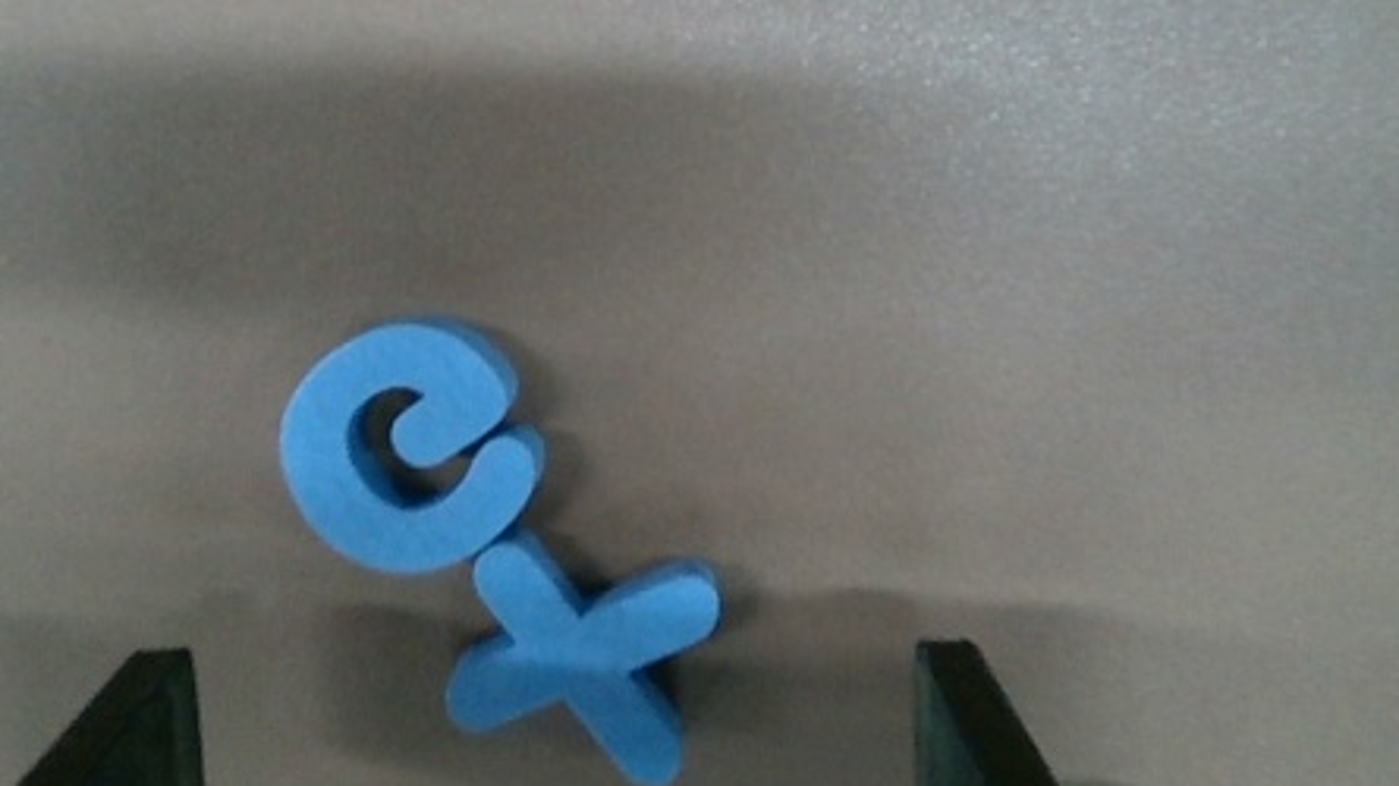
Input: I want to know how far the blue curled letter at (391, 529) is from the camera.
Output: Roughly 0.154 metres
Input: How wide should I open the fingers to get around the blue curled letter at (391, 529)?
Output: Roughly 0.030 metres
